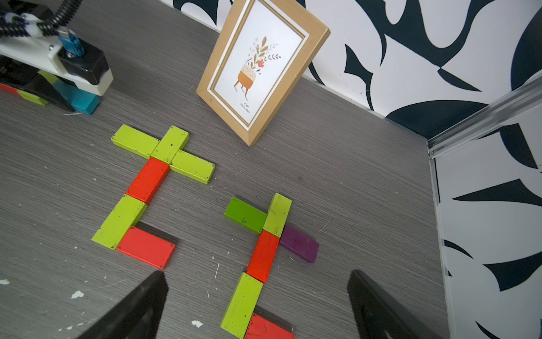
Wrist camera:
Is the lime green rectangular block at (128, 138) found on the right side of the jaws from the camera's view?
(1) No (2) Yes
(1) No
How far must the arm move sideways so the gripper is aligned with the purple block at (296, 241)?
(1) 5.0 centimeters right (2) 5.0 centimeters left
(1) 5.0 centimeters right
How far does the arm still need to advance before the fingertips are even with the purple block at (296, 241)?
(1) 8.7 centimeters (2) 14.5 centimeters (3) 24.2 centimeters (4) 5.3 centimeters
(2) 14.5 centimeters
distance from fingertips to the red block at (140, 245)?
(1) 20.7 centimeters (2) 36.1 centimeters (3) 63.2 centimeters
(1) 20.7 centimeters
What is the depth gap between the gripper fingertips and the lime green rectangular block at (128, 138), along the approach direction only?
(1) 5.7 centimeters (2) 21.2 centimeters (3) 11.0 centimeters (4) 41.0 centimeters
(2) 21.2 centimeters
